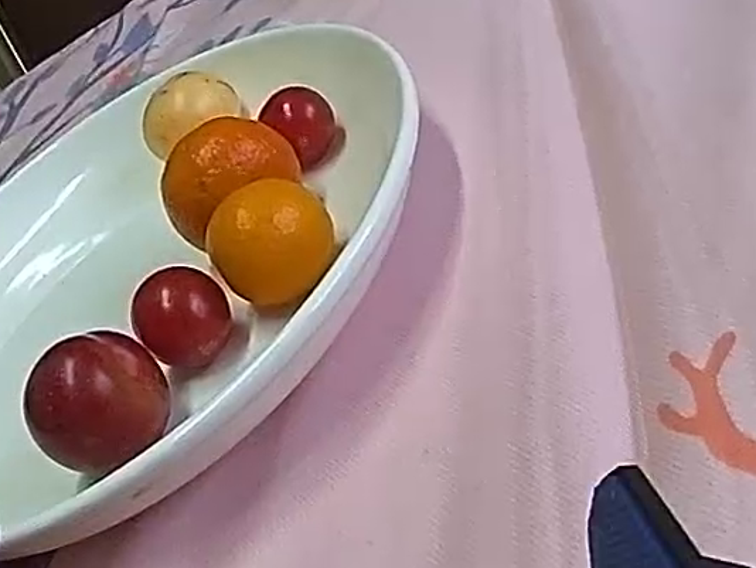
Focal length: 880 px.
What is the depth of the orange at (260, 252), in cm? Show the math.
Actual span ≈ 3.6 cm
Opposite edges: (231, 289), (310, 193)
Span in the image = sqrt((310 - 231)^2 + (289 - 193)^2) = 124 px
Depth = focal length * actual span / span in the image = 880 * 3.6 / 124 = 25.5 cm
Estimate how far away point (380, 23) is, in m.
0.401
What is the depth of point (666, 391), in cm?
16.7
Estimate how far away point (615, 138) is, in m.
0.238
